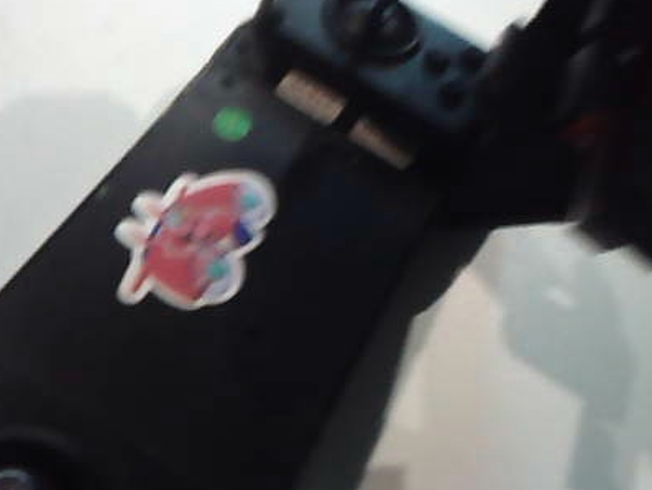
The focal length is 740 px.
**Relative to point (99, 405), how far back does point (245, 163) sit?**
0.047m.

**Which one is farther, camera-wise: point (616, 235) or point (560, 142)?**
Point (560, 142).

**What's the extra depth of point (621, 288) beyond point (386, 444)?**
0.067m.

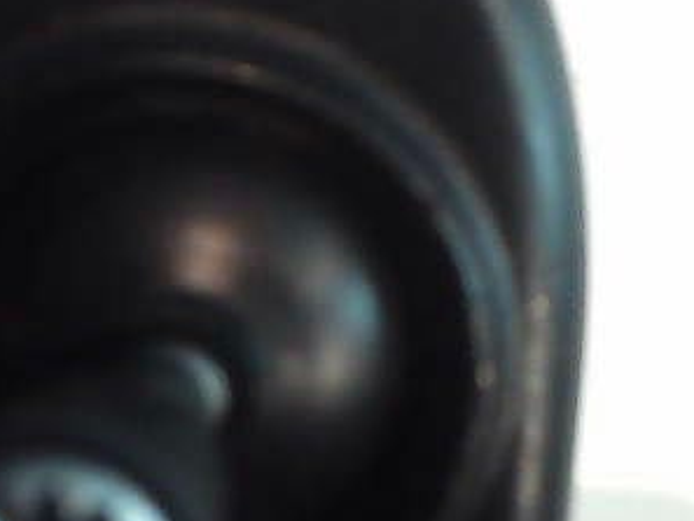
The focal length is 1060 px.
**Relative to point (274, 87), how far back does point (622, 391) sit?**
0.042m.

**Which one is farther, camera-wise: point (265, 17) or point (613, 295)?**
Point (613, 295).

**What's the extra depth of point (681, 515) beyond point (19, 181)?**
0.039m.

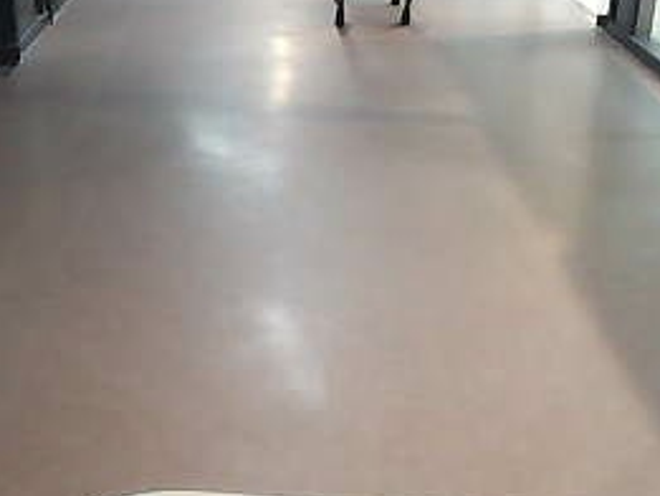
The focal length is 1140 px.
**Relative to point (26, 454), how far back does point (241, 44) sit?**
2.588m.

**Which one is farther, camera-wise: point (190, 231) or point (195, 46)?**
Point (195, 46).

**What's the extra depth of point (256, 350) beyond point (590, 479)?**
0.362m.

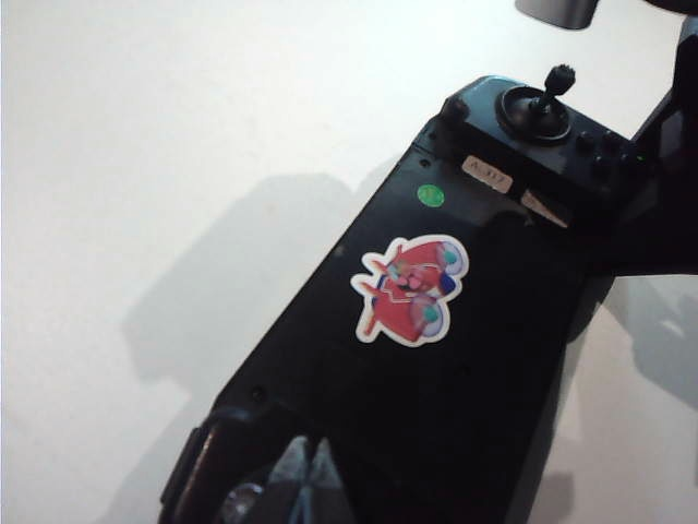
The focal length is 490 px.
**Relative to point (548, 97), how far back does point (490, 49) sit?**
0.087m.

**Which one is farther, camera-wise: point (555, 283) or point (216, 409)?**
Point (555, 283).

